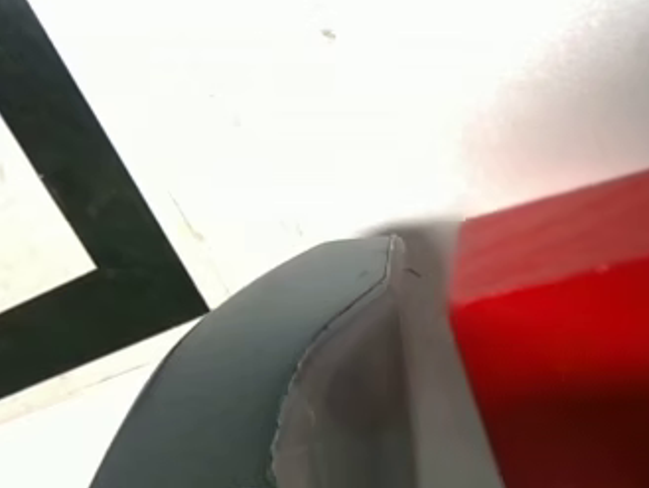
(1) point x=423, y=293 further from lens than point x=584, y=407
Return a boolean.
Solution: true
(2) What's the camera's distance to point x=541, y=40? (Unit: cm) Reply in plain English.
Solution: From the viewpoint of this photo, point x=541, y=40 is 13.3 cm away.
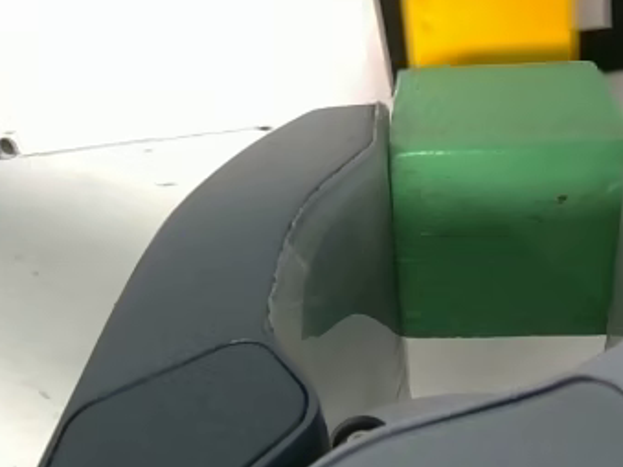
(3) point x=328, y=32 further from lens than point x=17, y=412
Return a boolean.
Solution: false
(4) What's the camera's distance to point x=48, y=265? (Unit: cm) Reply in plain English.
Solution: From the viewpoint of this photo, point x=48, y=265 is 34.6 cm away.
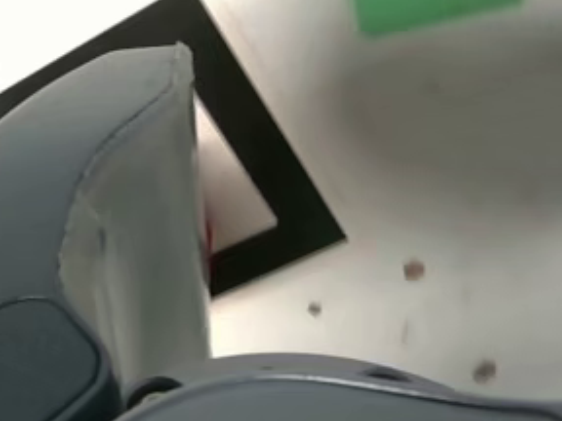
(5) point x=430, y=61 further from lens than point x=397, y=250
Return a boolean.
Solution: false
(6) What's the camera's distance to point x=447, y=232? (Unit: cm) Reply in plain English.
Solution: From the viewpoint of this photo, point x=447, y=232 is 27.2 cm away.
